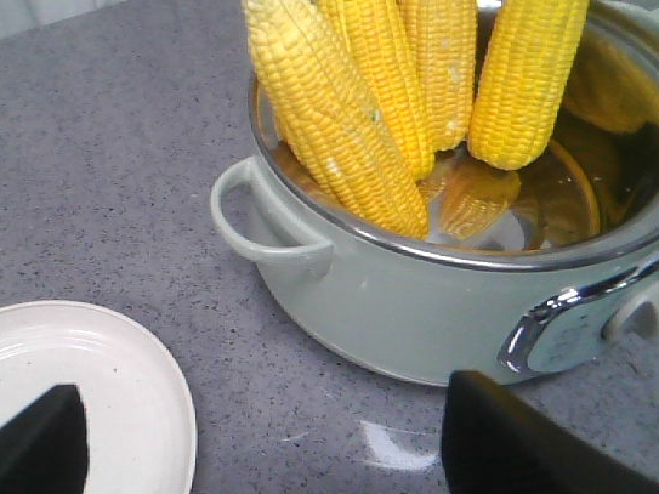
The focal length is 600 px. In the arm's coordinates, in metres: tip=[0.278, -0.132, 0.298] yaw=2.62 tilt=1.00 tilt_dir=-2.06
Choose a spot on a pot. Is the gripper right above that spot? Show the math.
Pot: pixel (414, 310)
Where the gripper would land: below the picture
Offset right in the picture ≈ 0.069 m
Offset up in the picture ≈ 0.104 m
Picture right, in the arm's axes = (cos(yaw), sin(yaw)) = (cos(2.62), sin(2.62)) = (-0.867, 0.498)
Picture up, in the arm's axes = (-sin(yaw), cos(yaw)) = (-0.498, -0.867)
Move = offset right × picture right + offset up × picture up = 0.069 × (-0.867, 0.498) + 0.104 × (-0.498, -0.867) = (-0.112, -0.056) m
Goal = tip + move = (0.278, -0.132) + (-0.112, -0.056) = (0.166, -0.188) m
Length of the move = √((-0.112)² + (-0.056)²) = 0.125 m
Lined up (within 0.02 m)? 0.125 ≥ 0.02, so no
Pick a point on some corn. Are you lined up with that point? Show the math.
Corn: pixel (535, 37)
Where the gripper would land: below the picture
Offset right in the picture ≈ 0.150 m
Offset up in the picture ≈ 0.257 m
Picture right, in the arm's axes = (cos(yaw), sin(yaw)) = (cos(2.62), sin(2.62)) = (-0.867, 0.498)
Picture up, in the arm's axes = (-sin(yaw), cos(yaw)) = (-0.498, -0.867)
Move = offset right × picture right + offset up × picture up = 0.150 × (-0.867, 0.498) + 0.257 × (-0.498, -0.867) = (-0.258, -0.148) m
Goal = tip + move = (0.278, -0.132) + (-0.258, -0.148) = (0.020, -0.280) m
Length of the move = √((-0.258)² + (-0.148)²) = 0.297 m
Lined up (within 0.02 m)? 0.297 ≥ 0.02, so no
